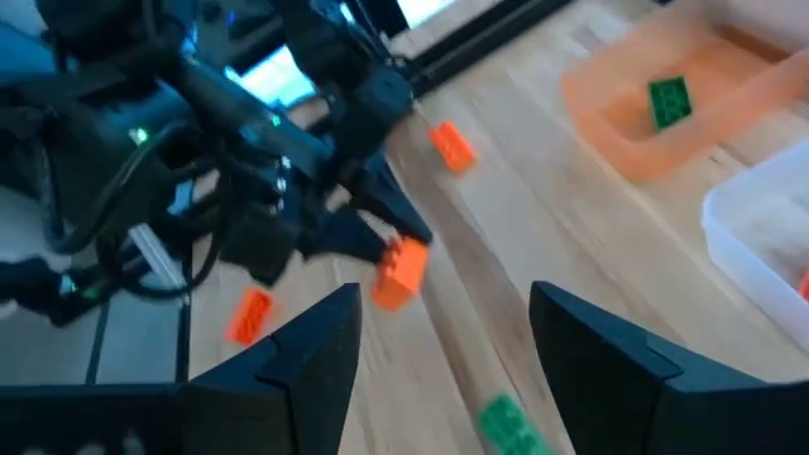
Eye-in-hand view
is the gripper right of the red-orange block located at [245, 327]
Yes
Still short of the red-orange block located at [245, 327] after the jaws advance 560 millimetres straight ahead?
No
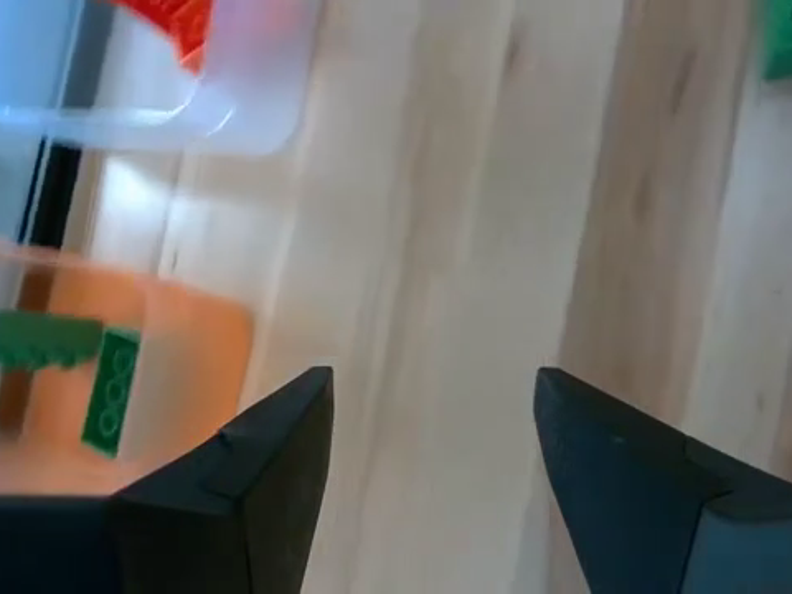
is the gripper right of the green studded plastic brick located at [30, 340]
Yes
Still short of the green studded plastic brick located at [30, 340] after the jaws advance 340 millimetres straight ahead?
No
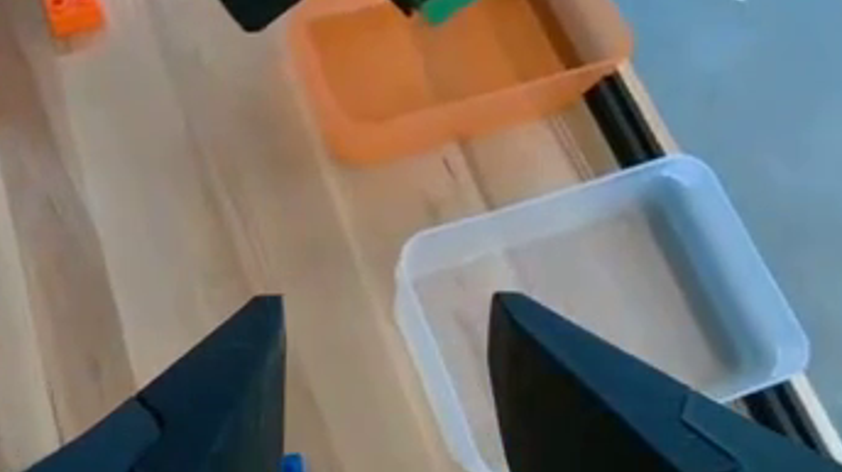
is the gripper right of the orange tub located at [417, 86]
No
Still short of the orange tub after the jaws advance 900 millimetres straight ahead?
No
